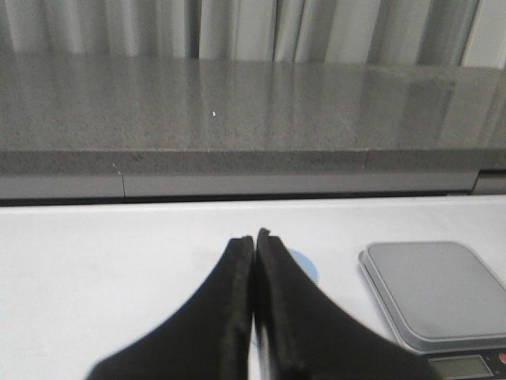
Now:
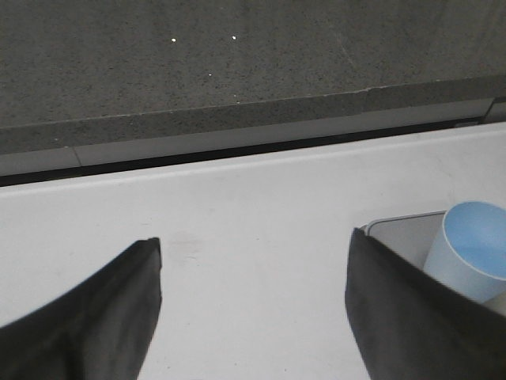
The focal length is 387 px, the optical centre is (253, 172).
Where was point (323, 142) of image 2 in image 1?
[331, 198]
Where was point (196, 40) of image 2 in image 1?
[230, 114]
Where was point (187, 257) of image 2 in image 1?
[209, 264]
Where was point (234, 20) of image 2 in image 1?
[261, 106]
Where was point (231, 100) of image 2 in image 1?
[256, 147]
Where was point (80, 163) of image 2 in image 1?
[126, 192]
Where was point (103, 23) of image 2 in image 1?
[160, 101]
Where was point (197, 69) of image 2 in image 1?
[230, 129]
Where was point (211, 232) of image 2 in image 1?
hidden
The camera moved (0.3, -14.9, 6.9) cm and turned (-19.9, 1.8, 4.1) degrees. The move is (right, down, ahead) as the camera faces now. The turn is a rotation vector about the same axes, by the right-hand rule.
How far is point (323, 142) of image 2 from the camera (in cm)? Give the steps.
Same point in image 1: (331, 198)
Lens distortion: small
Without the rotation = (331, 198) rotated by (19.9, -1.8, -4.1) degrees = (318, 55)
Shift in y = 55 - 142 = -87 px
Pixels from centre = 55 - 172 = -117 px
Depth = (focal length · move down - pixels from centre · move ahead) / shift = (387 · (-14.9) - (-117) · 6.9) / (-87) = (-5766.3 - (-807.3)) / (-87) = -4959 / (-87) = 57.0 cm
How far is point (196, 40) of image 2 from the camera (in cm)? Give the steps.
Same point in image 1: (230, 114)
Lens distortion: small
Without the rotation = (230, 114) rotated by (19.9, -1.8, -4.1) degrees = (204, -35)
Shift in y = -35 - 40 = -75 px
Pixels from centre = -35 - 172 = -207 px
Depth = (focal length · move down - pixels from centre · move ahead) / shift = (387 · (-14.9) - (-207) · 6.9) / (-75) = (-5766.3 - (-1428.3)) / (-75) = -4338 / (-75) = 57.8 cm
